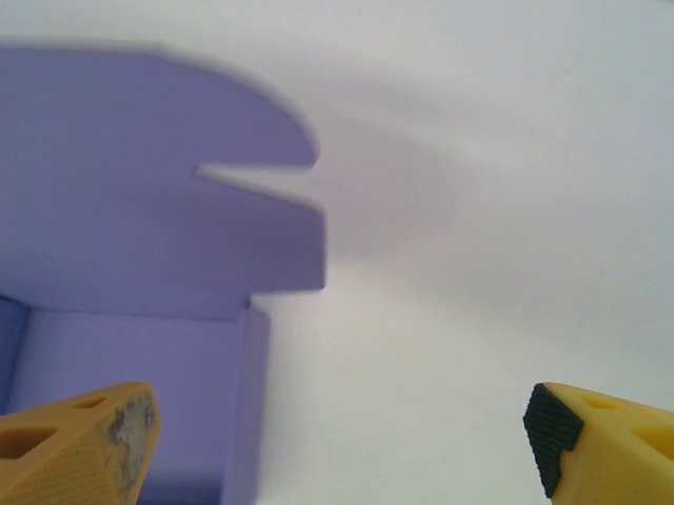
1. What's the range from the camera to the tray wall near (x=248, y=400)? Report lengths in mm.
Depth: 233 mm.
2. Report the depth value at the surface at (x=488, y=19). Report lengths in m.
Looks like 0.317 m.
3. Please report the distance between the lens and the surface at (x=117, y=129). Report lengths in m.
It's 0.104 m away.
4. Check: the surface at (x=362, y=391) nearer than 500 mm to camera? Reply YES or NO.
YES
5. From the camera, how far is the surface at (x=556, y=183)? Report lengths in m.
Approximately 0.278 m.
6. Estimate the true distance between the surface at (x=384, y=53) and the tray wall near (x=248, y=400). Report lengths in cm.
About 25.8 cm.
